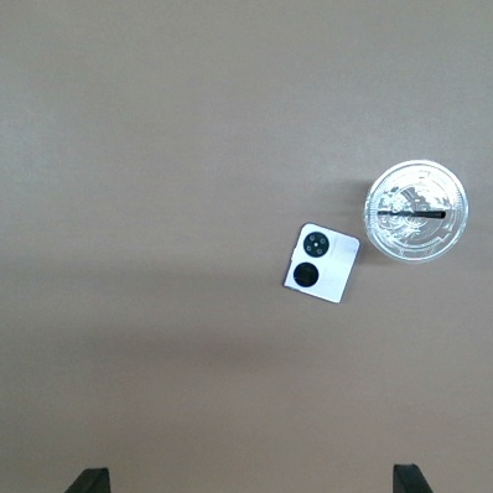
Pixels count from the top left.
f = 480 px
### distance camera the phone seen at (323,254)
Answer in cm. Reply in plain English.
The camera is separated from the phone seen at (323,254) by 59.7 centimetres.

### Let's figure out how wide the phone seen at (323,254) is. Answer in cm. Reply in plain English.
From the image, the width of the phone seen at (323,254) is estimated at 7.6 centimetres.

